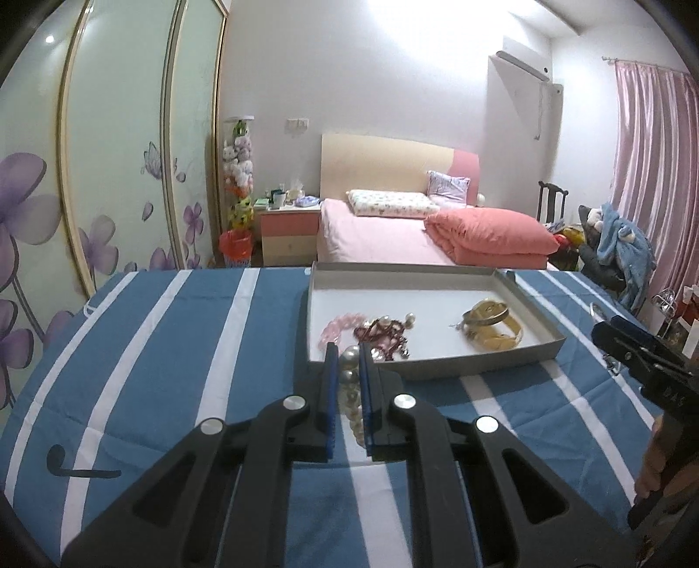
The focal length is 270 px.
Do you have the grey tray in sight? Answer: yes
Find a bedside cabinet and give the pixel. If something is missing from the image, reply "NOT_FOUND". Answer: (288, 232)
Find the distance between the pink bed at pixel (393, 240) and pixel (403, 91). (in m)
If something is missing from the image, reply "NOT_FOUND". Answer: It's about 1.46 metres.
